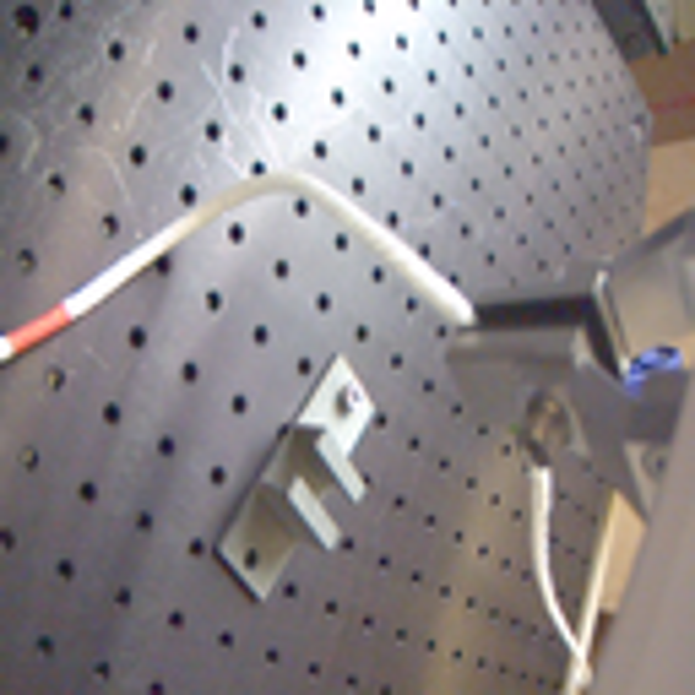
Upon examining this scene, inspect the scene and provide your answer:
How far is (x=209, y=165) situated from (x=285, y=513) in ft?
0.380

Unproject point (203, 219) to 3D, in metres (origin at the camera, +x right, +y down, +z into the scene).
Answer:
(-0.055, -0.036, 0.202)

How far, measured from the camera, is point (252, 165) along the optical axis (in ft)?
0.826

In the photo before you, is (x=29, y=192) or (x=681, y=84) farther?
(x=681, y=84)

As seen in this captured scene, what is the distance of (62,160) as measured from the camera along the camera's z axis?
0.639 feet

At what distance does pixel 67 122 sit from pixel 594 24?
42.7 centimetres

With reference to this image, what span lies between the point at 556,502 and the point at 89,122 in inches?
13.35

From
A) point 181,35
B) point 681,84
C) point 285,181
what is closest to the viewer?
point 285,181

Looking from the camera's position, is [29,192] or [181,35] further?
[181,35]

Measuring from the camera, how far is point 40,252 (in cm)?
19.0

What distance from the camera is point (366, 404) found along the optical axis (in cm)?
27.6

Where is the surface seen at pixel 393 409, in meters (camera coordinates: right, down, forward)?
(0.021, 0.022, 0.292)

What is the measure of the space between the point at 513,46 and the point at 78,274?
0.987ft

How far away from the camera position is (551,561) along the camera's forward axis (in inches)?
14.86

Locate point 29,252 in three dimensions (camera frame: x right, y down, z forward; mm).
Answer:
(-121, -28, 189)

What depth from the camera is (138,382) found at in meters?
0.214

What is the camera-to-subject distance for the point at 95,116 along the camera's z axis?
0.664 ft

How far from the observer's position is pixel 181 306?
225mm

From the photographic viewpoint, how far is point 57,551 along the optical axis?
192 mm

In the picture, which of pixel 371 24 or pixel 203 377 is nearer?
pixel 203 377

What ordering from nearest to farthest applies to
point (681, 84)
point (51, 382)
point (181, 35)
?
point (51, 382), point (181, 35), point (681, 84)

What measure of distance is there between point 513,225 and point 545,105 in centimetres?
8.6

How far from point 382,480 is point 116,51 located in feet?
0.661
